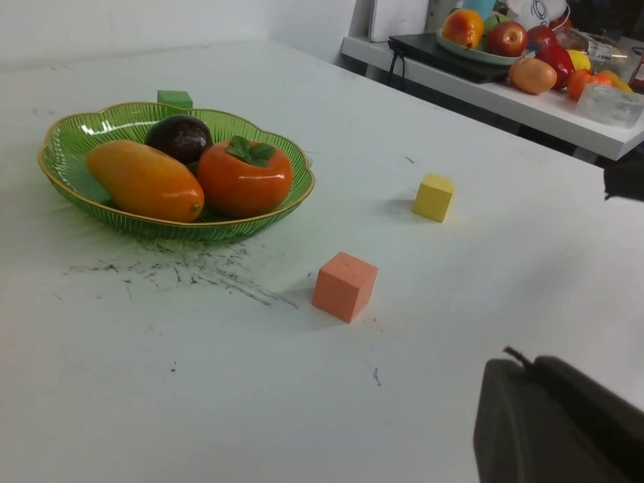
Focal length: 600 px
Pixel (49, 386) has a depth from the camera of 353 mm.
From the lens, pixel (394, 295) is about 536 mm away.
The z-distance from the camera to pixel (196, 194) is 498 mm.
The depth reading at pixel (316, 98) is 983 mm.
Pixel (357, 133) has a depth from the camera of 888 mm.
